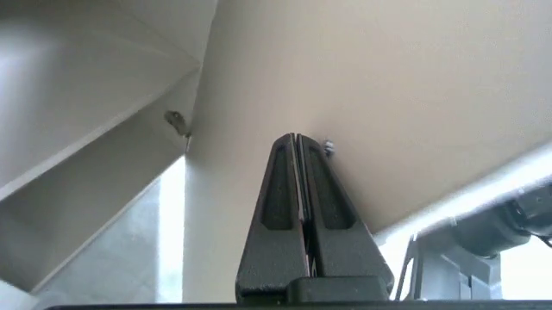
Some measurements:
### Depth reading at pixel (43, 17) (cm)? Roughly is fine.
Estimated at 42 cm.

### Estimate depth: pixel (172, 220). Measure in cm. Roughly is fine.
Estimated at 74 cm.

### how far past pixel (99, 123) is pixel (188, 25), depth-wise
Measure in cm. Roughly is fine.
Just about 8 cm.

